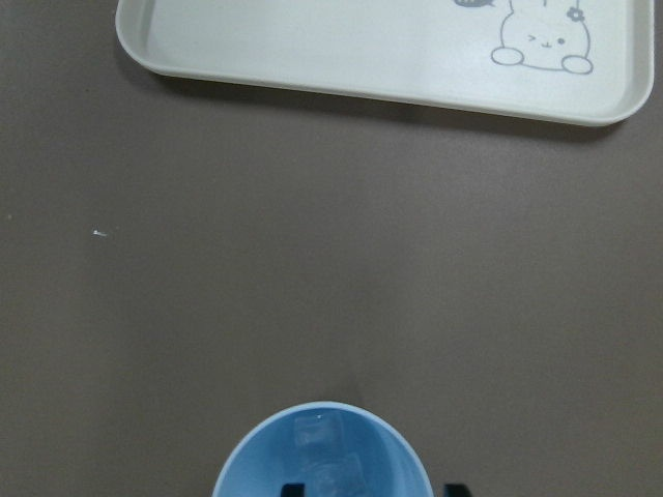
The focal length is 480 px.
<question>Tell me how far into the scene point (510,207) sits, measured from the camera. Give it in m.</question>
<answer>0.267m</answer>
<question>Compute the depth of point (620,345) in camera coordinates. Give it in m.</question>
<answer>0.253m</answer>
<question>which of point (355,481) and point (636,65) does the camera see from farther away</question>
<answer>point (636,65)</answer>
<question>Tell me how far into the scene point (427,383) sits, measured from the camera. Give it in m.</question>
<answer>0.249m</answer>
